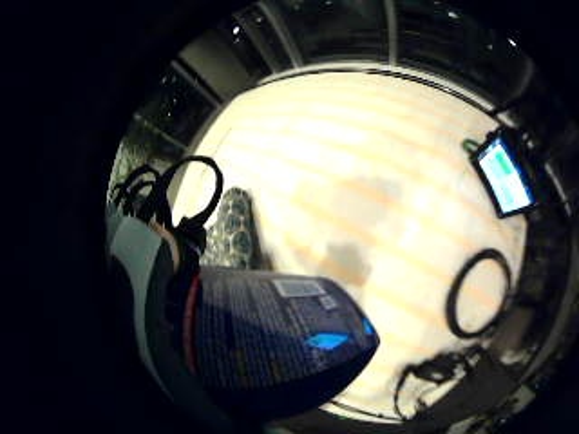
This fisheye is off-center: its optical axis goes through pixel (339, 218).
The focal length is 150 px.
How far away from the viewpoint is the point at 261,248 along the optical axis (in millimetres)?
220

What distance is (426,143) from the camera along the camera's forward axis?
213 mm

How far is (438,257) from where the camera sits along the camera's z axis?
176 mm

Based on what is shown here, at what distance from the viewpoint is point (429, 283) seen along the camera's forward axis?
17.1 cm

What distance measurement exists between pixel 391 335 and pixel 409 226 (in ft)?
0.535

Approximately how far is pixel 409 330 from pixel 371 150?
28.7cm

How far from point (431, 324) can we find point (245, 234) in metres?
0.318

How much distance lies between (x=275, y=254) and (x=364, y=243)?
13.5cm

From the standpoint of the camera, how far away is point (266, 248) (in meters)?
0.218

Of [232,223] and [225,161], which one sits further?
[225,161]

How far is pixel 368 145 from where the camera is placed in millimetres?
229

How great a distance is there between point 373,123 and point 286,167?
0.180 metres

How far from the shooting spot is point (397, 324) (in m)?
0.166

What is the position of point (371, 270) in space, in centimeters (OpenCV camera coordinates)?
(4.3, 6.9, 18.9)

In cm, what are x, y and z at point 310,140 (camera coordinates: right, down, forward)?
(-5.5, -14.8, 25.1)

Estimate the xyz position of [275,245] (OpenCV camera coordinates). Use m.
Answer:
(-0.099, 0.041, 0.216)

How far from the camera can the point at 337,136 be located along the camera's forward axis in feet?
0.798

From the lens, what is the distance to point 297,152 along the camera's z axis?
24.7 cm

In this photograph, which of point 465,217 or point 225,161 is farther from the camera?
point 225,161

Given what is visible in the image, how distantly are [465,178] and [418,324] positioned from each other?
0.820 ft
